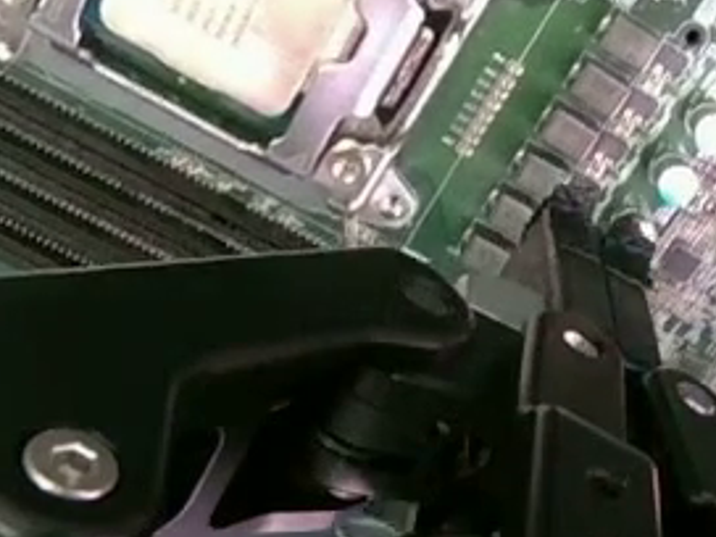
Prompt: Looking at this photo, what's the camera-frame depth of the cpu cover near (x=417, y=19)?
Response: Approx. 19.6 centimeters

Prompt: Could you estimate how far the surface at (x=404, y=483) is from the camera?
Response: Approx. 11.0 centimeters

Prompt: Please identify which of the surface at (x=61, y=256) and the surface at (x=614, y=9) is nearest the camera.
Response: The surface at (x=614, y=9)

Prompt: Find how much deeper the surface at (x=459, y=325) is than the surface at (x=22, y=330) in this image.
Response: Approx. 2.8 centimeters

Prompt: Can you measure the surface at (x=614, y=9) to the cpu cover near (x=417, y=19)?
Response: Approx. 3.7 centimeters

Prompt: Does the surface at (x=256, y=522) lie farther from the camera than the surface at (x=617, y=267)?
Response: No

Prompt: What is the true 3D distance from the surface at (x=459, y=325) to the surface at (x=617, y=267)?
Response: Approx. 4.5 centimeters

